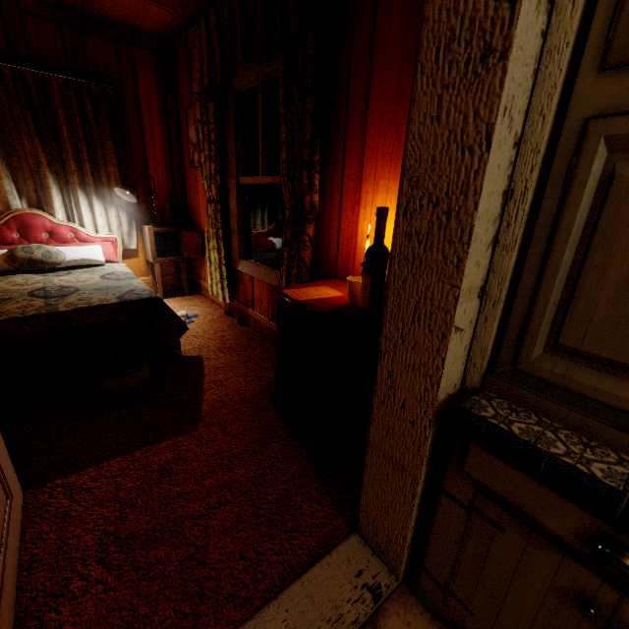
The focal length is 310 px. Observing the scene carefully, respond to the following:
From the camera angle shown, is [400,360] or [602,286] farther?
[400,360]

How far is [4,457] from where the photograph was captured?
49.6 inches

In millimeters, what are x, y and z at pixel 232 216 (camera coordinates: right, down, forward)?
(-809, -964, 3100)

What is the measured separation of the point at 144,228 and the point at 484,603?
4309mm

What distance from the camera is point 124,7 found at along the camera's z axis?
297 cm

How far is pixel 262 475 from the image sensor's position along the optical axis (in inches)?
62.3

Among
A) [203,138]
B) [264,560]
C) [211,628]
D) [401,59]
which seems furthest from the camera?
[203,138]

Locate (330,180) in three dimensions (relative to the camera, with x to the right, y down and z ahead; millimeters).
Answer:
(103, -851, 1996)

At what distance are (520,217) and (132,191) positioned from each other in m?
3.80

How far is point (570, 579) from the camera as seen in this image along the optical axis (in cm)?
71

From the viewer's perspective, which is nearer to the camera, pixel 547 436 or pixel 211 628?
pixel 547 436

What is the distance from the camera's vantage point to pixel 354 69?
1.70m

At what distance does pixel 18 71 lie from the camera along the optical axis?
9.60 feet

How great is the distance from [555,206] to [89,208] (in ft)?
14.2

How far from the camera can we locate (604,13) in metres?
0.62

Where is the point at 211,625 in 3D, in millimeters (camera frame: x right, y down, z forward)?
(-334, 1012, 1023)

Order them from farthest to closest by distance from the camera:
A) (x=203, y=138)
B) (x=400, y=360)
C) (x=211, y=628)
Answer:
1. (x=203, y=138)
2. (x=211, y=628)
3. (x=400, y=360)

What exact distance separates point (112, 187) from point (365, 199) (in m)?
3.23

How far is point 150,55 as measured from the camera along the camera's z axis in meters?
3.56

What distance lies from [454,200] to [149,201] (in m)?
4.20

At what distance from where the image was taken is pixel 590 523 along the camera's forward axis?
0.64 m

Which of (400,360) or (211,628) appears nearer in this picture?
(400,360)

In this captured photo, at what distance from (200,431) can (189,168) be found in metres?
3.33
